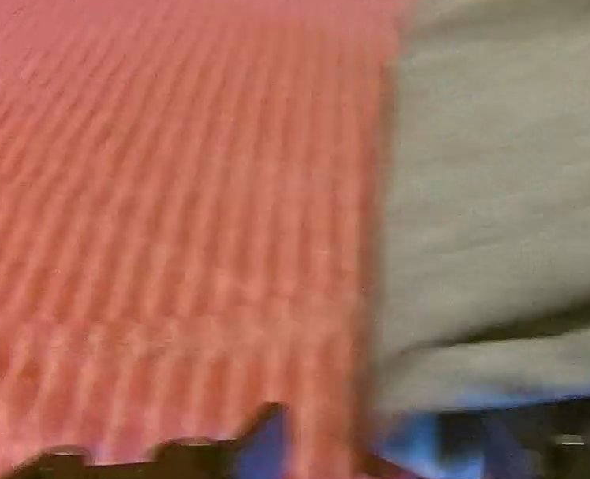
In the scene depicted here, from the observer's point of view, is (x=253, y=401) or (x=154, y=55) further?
(x=154, y=55)

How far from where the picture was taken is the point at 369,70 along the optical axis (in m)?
0.351

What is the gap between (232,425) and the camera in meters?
0.181

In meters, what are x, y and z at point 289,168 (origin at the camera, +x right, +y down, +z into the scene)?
(-0.003, -0.033, 0.275)

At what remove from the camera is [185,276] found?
223 mm

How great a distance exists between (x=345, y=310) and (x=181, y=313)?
6.1cm

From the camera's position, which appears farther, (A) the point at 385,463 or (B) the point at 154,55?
(B) the point at 154,55

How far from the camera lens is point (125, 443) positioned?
0.563 ft

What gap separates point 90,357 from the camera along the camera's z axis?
19.2cm

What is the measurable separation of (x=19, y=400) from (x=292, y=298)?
107 millimetres

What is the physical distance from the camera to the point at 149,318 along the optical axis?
0.678 feet

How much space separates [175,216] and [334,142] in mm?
93

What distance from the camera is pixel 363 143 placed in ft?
0.970

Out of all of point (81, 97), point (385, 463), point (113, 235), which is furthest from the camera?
point (81, 97)

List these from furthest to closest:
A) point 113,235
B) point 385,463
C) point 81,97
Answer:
1. point 81,97
2. point 113,235
3. point 385,463

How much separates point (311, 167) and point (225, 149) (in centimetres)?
4.2

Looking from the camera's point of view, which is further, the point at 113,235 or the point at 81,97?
the point at 81,97

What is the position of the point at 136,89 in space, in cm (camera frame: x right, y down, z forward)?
(-8.9, -8.3, 31.0)

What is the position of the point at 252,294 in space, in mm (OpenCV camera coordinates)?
(-16, 20, 220)

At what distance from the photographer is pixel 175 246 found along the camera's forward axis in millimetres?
232

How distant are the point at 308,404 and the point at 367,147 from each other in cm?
14.9

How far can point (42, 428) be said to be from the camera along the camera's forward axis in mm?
171

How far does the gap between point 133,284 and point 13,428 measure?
0.235 ft
